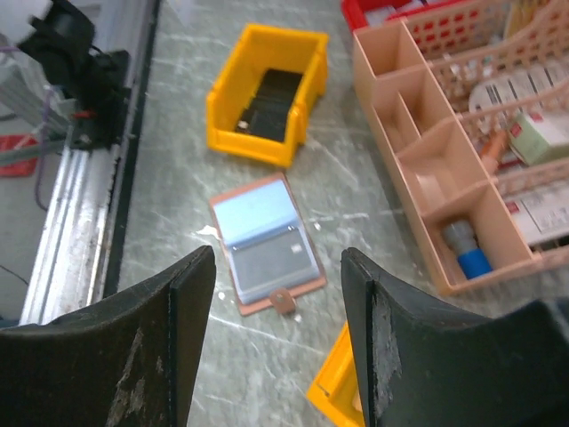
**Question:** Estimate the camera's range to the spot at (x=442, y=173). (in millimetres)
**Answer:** 410

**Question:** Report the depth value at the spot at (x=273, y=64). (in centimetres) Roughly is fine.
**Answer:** 52

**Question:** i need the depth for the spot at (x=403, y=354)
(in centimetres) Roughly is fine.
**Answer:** 7

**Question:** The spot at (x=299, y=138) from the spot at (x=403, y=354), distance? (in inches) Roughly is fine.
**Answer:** 16

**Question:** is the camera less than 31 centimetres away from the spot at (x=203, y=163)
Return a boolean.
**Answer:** False

